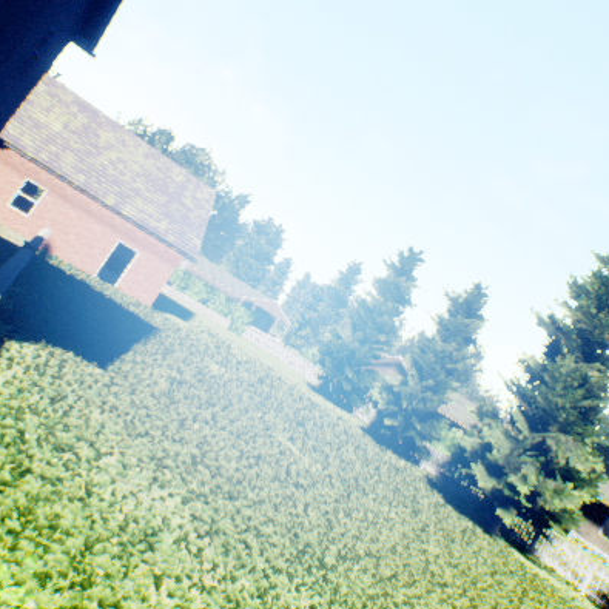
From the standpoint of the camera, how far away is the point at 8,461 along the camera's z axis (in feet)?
19.1

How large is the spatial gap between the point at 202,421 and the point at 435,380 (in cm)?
1842

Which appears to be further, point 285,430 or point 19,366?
point 285,430

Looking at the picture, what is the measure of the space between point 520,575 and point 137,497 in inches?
576

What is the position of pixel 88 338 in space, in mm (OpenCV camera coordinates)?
(-5628, 795, 13290)

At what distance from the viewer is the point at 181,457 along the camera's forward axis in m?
9.11

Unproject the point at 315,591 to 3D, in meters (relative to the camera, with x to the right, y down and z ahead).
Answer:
(0.17, 3.98, 7.52)

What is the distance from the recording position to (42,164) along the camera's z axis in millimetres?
22807

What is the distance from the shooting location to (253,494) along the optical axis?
9.45 m

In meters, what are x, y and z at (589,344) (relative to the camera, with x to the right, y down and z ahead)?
(12.60, 1.65, 21.74)

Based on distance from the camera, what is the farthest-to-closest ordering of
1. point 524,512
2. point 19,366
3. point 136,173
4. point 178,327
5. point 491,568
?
point 136,173, point 178,327, point 524,512, point 491,568, point 19,366

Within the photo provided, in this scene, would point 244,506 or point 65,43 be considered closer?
point 244,506

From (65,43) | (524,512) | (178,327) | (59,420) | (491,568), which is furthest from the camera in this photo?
(178,327)

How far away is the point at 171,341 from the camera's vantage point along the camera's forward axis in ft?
65.2

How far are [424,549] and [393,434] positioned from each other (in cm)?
1711

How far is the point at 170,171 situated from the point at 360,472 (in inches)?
821

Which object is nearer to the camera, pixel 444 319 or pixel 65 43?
pixel 65 43

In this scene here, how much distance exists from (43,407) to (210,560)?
3352 millimetres

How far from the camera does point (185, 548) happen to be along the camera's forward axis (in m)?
6.54

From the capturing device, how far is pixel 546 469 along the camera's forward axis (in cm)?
2121

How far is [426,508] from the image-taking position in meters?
18.3

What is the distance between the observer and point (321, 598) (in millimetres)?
7410

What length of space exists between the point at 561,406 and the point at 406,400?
8.31 metres
